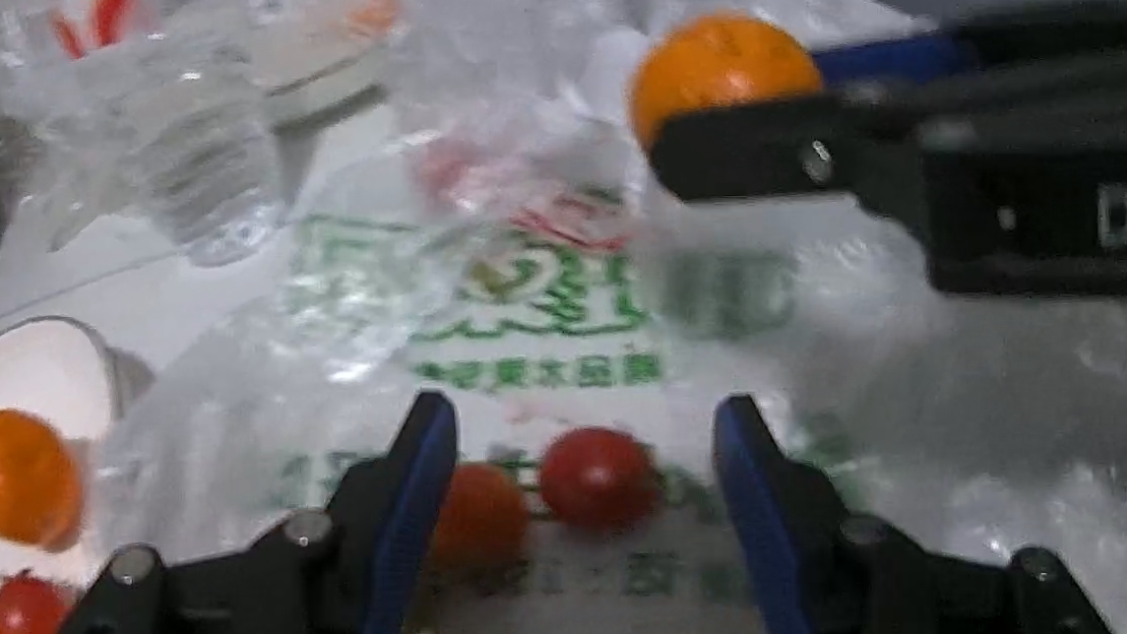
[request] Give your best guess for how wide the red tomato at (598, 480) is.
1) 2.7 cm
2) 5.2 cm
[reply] 1) 2.7 cm
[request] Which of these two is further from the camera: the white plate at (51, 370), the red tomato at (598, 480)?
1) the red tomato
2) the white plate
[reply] 2) the white plate
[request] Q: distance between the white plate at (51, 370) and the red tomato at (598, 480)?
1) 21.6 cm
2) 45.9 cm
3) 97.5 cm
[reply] 1) 21.6 cm
